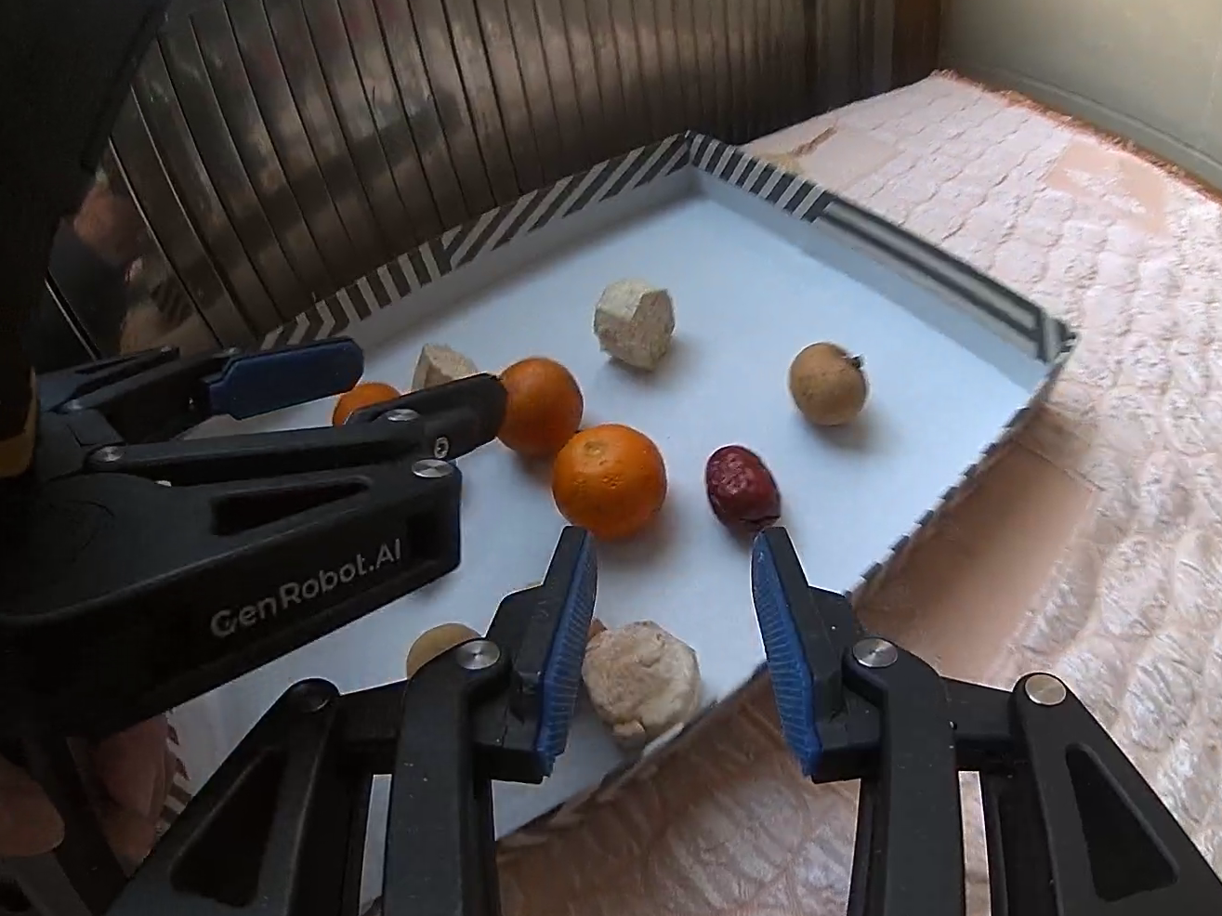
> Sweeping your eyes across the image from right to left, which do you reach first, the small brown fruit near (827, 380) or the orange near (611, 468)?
the small brown fruit
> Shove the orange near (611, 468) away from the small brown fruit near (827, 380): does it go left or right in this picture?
left
